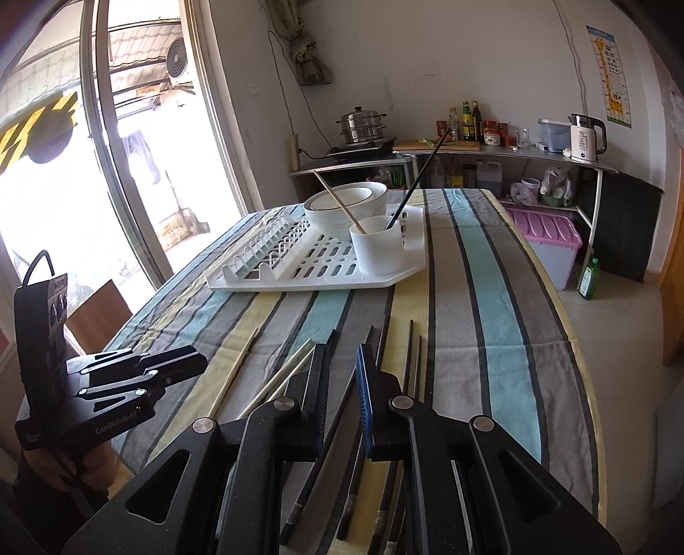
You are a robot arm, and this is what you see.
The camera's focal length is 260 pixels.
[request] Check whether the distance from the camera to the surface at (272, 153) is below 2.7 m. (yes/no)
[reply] yes
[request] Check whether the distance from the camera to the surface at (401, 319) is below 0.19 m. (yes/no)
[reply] no
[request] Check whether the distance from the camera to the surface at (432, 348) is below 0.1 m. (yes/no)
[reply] no
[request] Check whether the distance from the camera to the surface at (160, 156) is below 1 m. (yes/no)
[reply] no
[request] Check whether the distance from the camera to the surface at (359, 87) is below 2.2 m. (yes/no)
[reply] yes
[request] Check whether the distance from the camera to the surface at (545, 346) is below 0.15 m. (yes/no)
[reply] no
